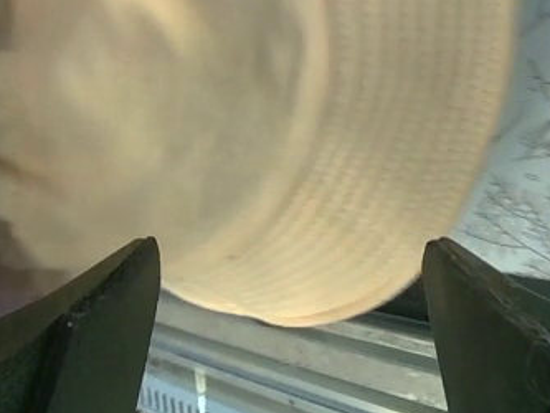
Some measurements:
- What's the camera depth reading for the spot at pixel x=190, y=151? A rough figure will do. Reply in plain English.
- Its depth is about 19cm.
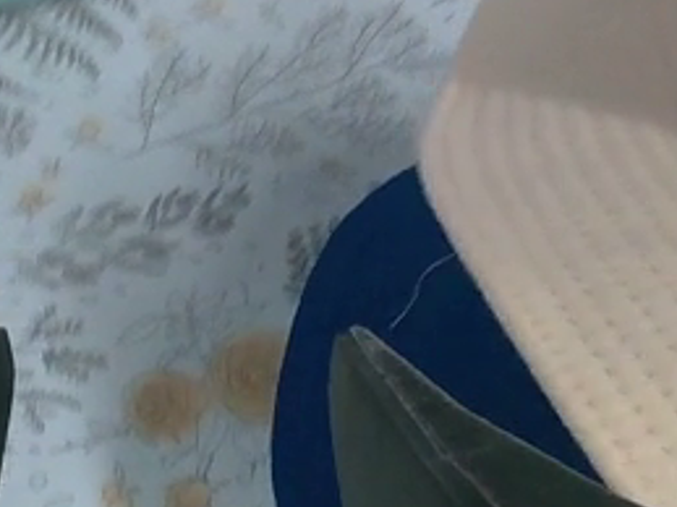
- What's the camera depth reading for the spot at pixel x=215, y=105? A rough figure will do. Reply in plain English.
- Its depth is about 45cm.
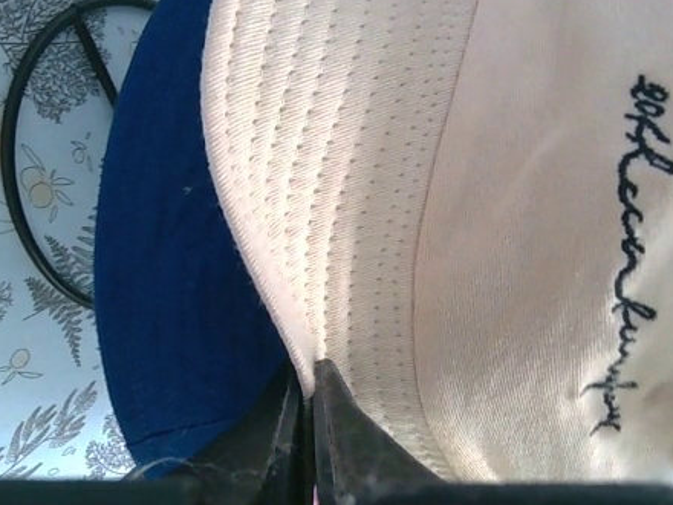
- What's the camera depth reading for the spot at pixel x=164, y=279? A rough figure will do. Reply in plain English.
- Its depth is about 15cm.
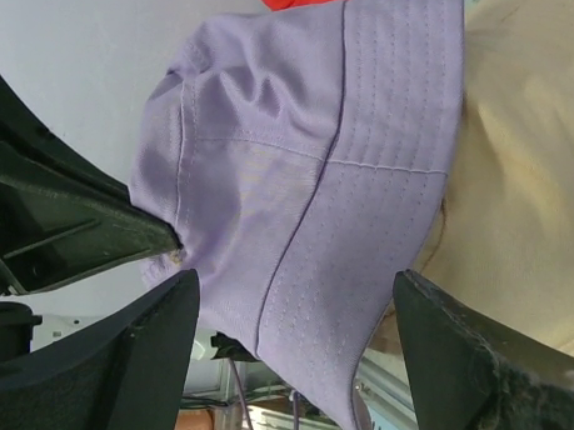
- What's the camera depth reading for the spot at pixel x=278, y=30? A rough figure will do. Reply in plain English.
- Its depth is about 22cm.
